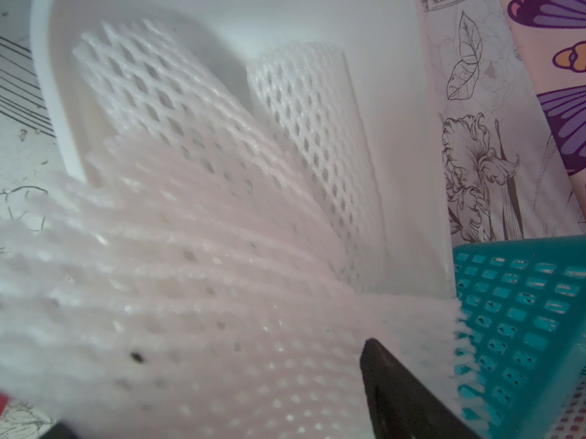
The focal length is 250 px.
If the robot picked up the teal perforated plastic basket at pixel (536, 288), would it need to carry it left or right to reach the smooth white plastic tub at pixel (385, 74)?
left
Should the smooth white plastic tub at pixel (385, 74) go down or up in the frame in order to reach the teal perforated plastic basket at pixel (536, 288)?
down
